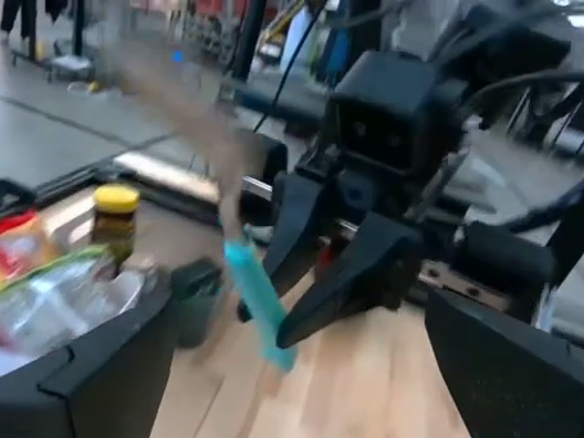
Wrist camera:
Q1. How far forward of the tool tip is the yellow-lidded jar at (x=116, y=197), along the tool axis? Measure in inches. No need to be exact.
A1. Along where the gripper points, the separation between its tips and the yellow-lidded jar at (x=116, y=197) is 14 inches.

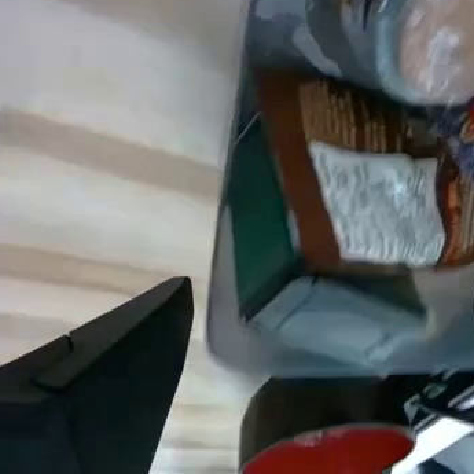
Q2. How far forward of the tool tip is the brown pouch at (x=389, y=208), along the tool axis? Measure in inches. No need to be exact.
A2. Along where the gripper points, the separation between its tips and the brown pouch at (x=389, y=208) is 2 inches.

